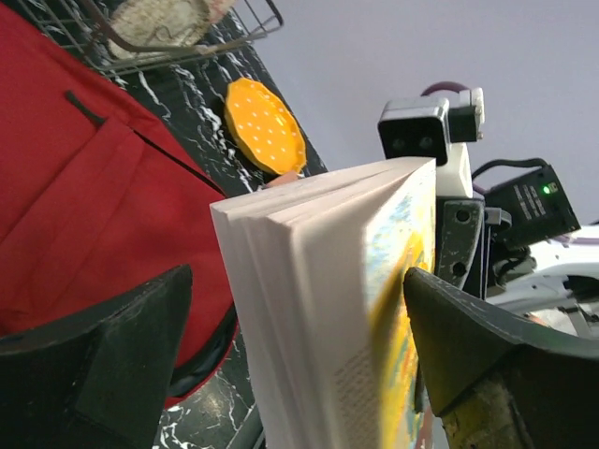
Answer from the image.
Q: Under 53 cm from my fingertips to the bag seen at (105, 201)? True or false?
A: true
